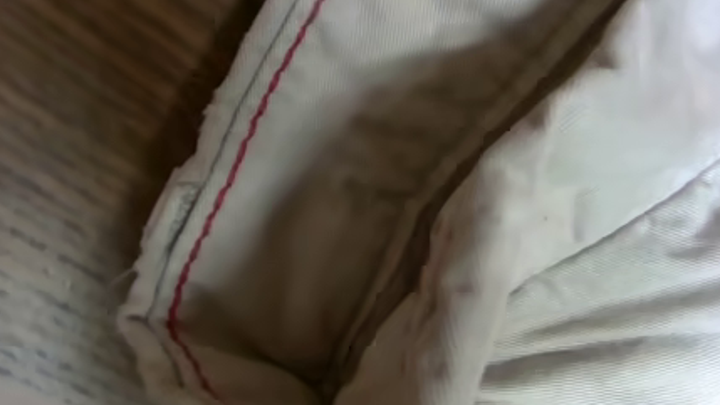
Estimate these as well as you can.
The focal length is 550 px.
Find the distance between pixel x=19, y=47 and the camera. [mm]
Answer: 72 millimeters.
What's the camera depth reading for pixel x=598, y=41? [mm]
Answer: 91 millimeters.
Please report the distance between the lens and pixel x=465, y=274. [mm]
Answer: 87 millimeters.
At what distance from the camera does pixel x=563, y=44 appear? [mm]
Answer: 91 millimeters.
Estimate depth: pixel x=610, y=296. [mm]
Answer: 106 millimeters.
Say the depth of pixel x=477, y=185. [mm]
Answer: 87 millimeters.
